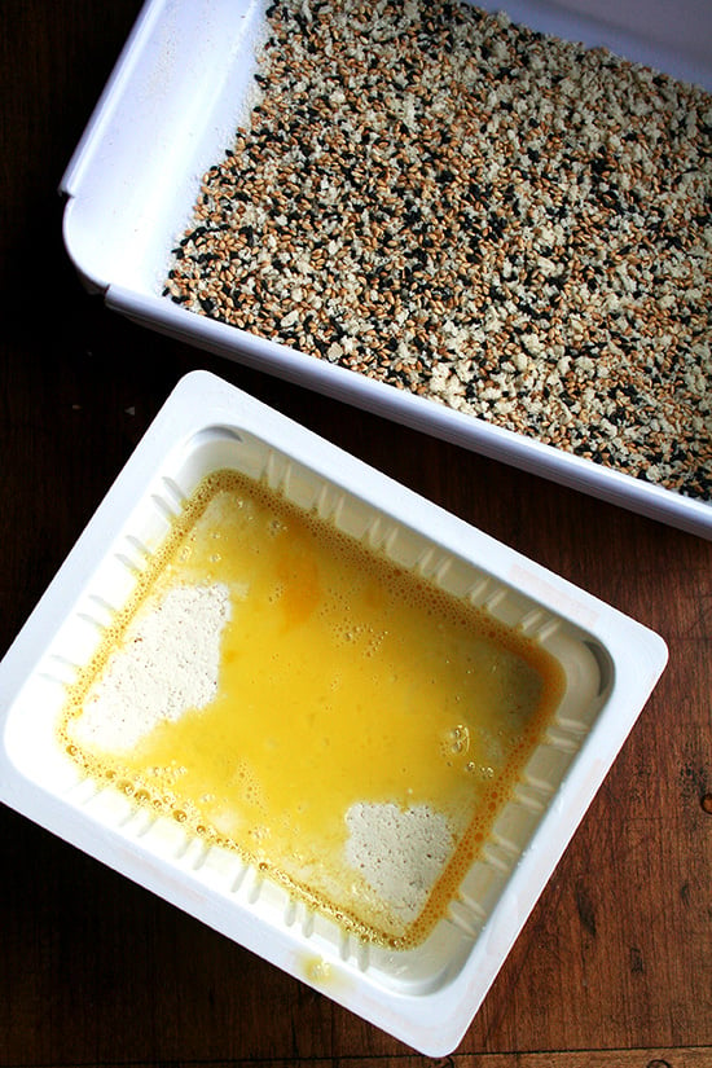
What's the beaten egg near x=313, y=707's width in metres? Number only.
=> 0.105
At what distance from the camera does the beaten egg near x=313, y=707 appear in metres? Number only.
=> 0.380
